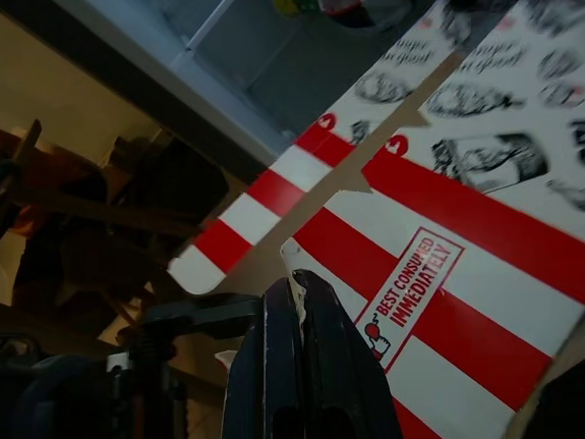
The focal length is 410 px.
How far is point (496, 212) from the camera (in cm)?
12.9
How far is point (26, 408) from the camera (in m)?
0.134
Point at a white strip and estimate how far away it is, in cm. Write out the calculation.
Pixel: (448, 401)
Opposite edges: (428, 426), (466, 375)
Span in the image = √((466 - 428)² + (426 - 375)²) = 64 px
Actual span ≈ 1.7 cm
Depth = focal length · actual span / span in the image = 410 · 1.7 / 64 = 10.9 cm
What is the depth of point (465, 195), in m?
0.137
